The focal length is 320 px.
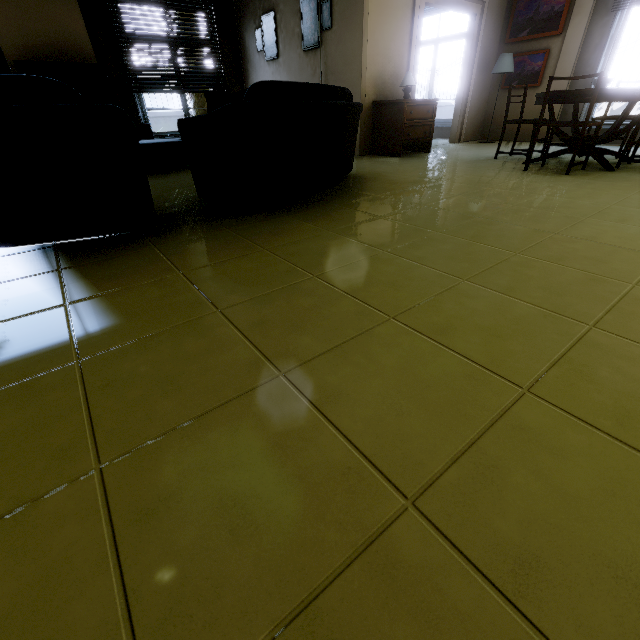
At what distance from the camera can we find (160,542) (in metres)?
0.61

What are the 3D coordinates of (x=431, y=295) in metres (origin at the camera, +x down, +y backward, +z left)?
(-0.11, -1.38, -0.48)

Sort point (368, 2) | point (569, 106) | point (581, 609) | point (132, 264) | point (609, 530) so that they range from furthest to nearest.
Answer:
point (569, 106)
point (368, 2)
point (132, 264)
point (609, 530)
point (581, 609)

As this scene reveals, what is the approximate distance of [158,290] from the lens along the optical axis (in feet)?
4.95

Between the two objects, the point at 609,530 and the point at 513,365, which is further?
the point at 513,365

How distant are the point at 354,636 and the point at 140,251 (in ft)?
6.81

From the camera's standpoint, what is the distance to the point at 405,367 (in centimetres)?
100

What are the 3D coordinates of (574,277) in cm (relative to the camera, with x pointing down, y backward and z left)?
(-20, -148, -118)

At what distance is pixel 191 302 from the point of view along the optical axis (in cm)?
140

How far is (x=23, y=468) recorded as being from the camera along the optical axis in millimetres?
753

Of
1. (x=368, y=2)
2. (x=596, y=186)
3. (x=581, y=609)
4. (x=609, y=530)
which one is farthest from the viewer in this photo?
(x=368, y=2)

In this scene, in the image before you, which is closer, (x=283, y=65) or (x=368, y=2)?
(x=368, y=2)

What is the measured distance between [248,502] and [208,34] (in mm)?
9177

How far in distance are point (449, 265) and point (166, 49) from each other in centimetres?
803

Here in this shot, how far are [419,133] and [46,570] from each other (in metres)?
6.41

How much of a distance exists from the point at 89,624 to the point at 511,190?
3.73 metres

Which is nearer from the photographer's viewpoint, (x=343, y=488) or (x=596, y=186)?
(x=343, y=488)

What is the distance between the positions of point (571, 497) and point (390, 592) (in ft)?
1.40

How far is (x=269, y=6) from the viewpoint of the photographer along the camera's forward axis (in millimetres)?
6094

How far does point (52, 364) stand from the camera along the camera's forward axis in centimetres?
107

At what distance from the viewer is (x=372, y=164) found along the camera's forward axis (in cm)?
476

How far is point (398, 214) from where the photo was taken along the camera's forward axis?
8.07ft

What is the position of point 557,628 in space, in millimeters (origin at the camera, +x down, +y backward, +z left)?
(476, -494, -367)
